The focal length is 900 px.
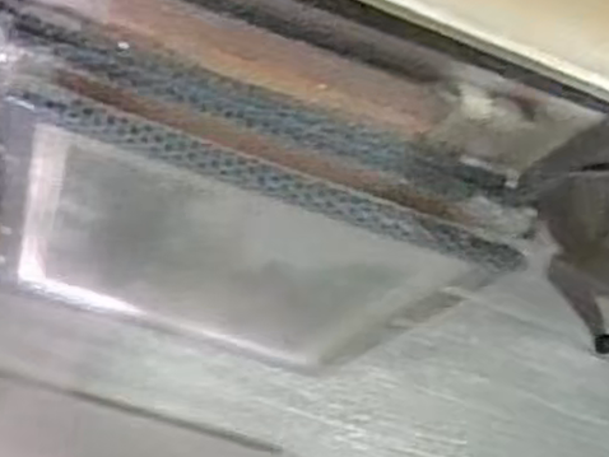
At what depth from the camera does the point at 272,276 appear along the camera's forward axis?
3.140ft

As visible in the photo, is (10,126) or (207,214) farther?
(207,214)

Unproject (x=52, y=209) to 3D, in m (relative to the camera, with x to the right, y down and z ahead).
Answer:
(-0.256, -0.020, 0.895)

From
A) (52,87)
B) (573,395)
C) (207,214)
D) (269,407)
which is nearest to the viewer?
(52,87)

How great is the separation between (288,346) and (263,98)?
1.806 ft

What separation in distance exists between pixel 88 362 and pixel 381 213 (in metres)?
0.562

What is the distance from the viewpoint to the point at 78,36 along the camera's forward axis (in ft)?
2.344

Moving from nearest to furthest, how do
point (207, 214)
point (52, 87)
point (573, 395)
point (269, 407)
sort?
point (52, 87) → point (207, 214) → point (269, 407) → point (573, 395)

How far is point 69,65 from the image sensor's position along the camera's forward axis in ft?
2.347

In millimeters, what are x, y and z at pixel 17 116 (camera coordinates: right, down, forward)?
(-236, -93, 722)

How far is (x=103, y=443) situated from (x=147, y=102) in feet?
1.403

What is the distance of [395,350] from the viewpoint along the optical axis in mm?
1284

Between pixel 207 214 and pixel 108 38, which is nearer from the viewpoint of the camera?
pixel 108 38

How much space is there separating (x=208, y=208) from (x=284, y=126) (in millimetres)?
121

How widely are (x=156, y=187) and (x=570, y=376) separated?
33.63 inches

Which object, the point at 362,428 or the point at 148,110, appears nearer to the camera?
the point at 148,110

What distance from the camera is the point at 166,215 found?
33.25 inches

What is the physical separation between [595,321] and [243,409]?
0.540 metres

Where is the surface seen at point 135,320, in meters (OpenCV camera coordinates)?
(-0.223, 0.121, 1.163)

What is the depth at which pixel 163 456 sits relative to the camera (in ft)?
3.230

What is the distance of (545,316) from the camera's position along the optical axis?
1.384 m

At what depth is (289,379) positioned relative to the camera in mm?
1243

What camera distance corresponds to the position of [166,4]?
700mm
